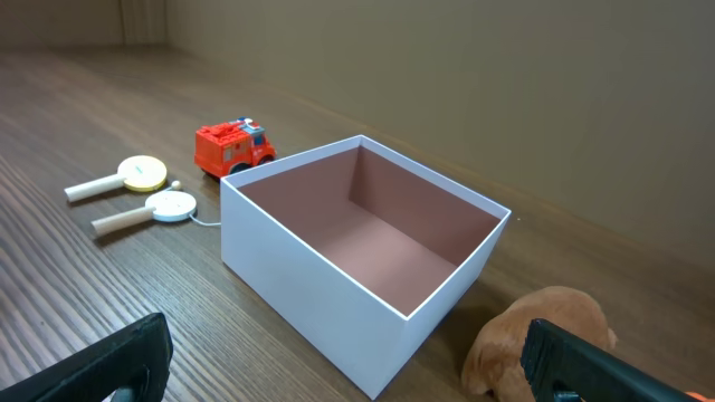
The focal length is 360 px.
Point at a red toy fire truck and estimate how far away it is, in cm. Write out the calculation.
Pixel: (235, 149)
Edges: (194, 156), (266, 138)
Apparent size = √((266 - 194)² + (156 - 138)²) = 74 px
Real size ≈ 8.7 cm
Depth = focal length × real size / apparent size = 360 × 8.7 / 74 = 42.3 cm
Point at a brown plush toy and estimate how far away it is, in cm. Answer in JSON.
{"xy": [493, 372], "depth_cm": 26.5}
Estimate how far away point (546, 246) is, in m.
0.477
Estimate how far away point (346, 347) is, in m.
0.259
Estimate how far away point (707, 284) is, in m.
0.474
